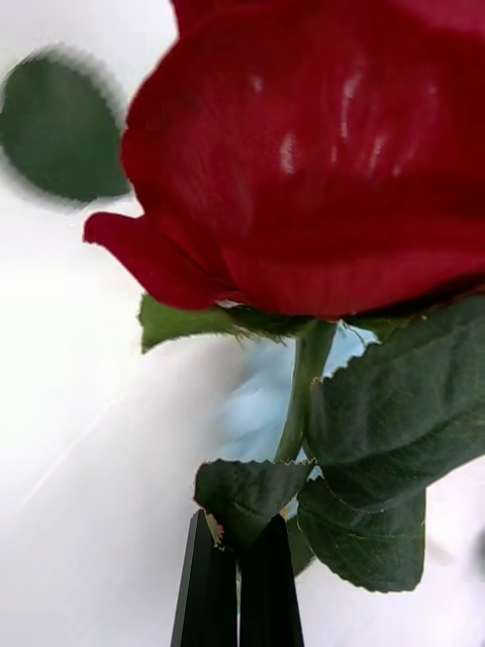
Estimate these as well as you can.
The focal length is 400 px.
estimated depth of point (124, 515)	275 mm.
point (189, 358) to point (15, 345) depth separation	48 mm.
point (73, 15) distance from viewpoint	296 mm.
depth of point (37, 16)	286 mm.
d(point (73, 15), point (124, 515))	371 mm.
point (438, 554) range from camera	394 mm.
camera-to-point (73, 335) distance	274 mm.
